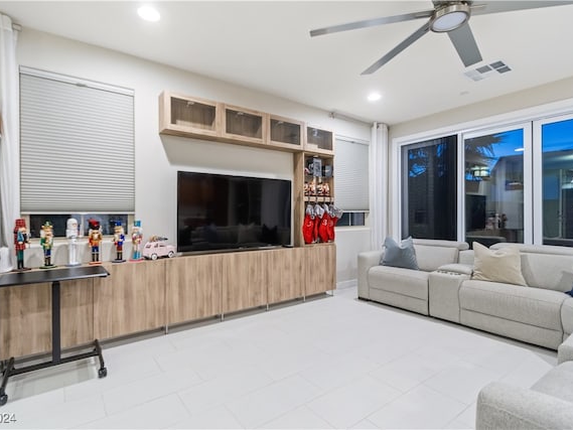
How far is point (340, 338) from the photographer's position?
313 cm

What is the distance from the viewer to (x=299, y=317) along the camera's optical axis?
12.3 ft

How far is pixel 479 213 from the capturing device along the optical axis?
4866 millimetres

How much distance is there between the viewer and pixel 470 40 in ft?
8.18

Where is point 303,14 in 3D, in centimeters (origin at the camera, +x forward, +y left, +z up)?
(261, -14, 164)

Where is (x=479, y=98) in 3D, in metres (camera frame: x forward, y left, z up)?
(4.57, -2.75, 1.66)

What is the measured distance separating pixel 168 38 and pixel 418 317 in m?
4.00

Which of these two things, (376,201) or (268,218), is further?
(376,201)

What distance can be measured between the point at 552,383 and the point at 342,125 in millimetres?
4430

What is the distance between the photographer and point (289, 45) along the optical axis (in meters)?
3.07

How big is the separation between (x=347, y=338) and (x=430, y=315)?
1262mm

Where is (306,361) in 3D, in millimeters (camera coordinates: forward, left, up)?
(2657, -167, -1221)

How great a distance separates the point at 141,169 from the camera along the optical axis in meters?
3.31

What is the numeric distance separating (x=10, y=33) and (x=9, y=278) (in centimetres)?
200

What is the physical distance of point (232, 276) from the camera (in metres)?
3.65

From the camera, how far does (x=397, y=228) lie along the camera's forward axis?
19.0 ft

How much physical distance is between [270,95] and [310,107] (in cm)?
77

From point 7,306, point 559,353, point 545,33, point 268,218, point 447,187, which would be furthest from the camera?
point 447,187

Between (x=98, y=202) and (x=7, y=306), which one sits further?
(x=98, y=202)

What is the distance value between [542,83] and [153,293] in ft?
17.1

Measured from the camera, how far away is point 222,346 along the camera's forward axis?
293cm

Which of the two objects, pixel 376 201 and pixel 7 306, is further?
pixel 376 201

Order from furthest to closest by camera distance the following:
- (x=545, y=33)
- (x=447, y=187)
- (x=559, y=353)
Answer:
1. (x=447, y=187)
2. (x=545, y=33)
3. (x=559, y=353)
